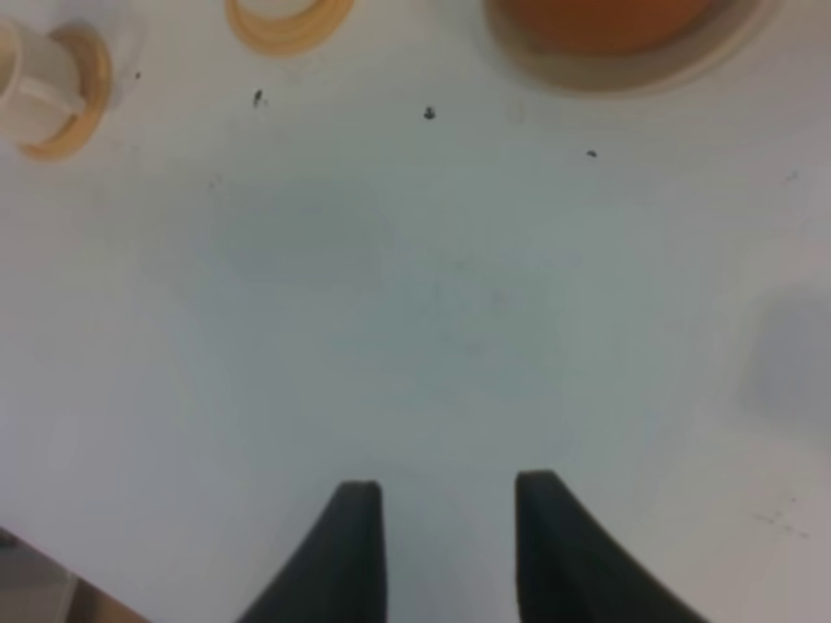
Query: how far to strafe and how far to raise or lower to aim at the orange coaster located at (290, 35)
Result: Roughly 0.061 m left and 0.055 m up.
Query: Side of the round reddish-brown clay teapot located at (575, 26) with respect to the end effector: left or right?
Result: I'm going with right.
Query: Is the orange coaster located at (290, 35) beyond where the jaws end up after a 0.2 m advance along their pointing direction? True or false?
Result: true
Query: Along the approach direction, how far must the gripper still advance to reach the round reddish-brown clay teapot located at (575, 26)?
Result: Roughly 0.215 m ahead of the tips.
